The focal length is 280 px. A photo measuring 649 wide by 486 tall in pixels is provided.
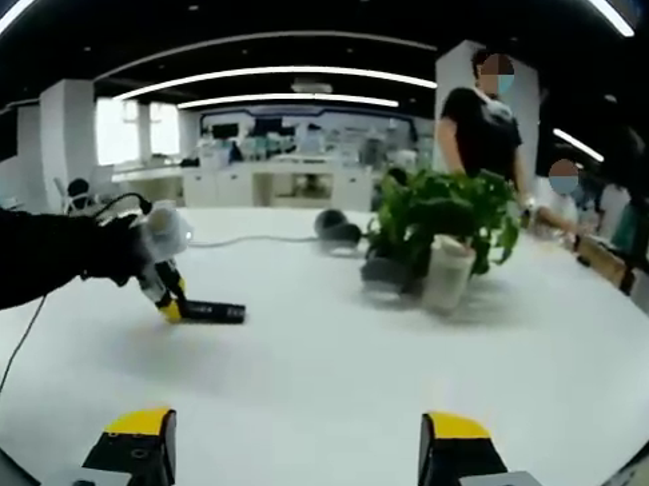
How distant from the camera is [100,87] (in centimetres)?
303.2

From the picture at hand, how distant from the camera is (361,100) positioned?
5.035 metres

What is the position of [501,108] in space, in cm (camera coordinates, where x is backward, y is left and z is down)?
(-110.6, -89.9, -70.1)

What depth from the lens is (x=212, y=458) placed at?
208 millimetres

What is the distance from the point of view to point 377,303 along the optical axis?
0.521m

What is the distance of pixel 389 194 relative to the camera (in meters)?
0.590

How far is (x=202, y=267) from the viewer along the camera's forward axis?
0.616 meters

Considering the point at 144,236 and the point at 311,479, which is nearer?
the point at 311,479

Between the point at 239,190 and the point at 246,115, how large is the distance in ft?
10.838

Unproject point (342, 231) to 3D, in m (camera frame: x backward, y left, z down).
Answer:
(-0.713, -0.046, -0.029)

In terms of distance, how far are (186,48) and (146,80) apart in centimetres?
157.3

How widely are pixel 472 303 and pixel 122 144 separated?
5513 millimetres

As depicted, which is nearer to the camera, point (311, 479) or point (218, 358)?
point (311, 479)

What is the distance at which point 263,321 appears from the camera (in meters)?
0.446

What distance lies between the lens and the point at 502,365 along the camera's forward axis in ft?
1.197

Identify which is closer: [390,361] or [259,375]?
[259,375]

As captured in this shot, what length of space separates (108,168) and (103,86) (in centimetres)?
228.3
